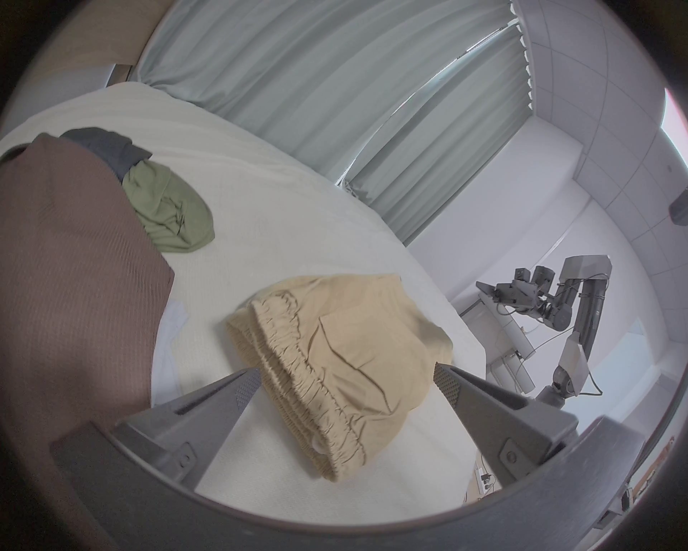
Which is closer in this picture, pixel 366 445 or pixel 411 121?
pixel 366 445

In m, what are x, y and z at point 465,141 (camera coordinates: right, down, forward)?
(1.164, -1.284, 1.335)

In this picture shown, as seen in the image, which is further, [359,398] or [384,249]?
[384,249]

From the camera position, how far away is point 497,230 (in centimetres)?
169.8

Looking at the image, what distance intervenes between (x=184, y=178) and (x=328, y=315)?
30.7 cm

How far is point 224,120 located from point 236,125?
0.09 metres

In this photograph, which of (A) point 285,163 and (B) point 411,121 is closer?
(A) point 285,163

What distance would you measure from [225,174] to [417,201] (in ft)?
6.17

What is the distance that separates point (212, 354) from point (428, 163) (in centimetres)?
191.3

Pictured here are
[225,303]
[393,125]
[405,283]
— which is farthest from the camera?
[393,125]

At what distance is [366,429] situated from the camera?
0.395ft

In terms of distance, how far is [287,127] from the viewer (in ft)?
2.83

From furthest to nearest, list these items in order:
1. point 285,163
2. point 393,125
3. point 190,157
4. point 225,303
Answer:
point 393,125 > point 285,163 > point 190,157 > point 225,303

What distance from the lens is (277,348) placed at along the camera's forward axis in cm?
11.2

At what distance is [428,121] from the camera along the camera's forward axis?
107.0 cm

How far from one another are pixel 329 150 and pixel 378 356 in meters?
1.27

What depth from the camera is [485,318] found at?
2.10 meters

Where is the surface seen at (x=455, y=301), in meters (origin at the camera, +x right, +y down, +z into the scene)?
(1.400, 0.322, 2.115)

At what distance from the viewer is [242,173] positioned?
359 mm

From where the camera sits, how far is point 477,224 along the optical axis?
5.919 ft

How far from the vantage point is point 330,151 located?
1087mm

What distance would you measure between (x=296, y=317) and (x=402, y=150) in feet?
5.13

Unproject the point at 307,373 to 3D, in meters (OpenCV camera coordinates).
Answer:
(-0.026, 0.069, 0.122)
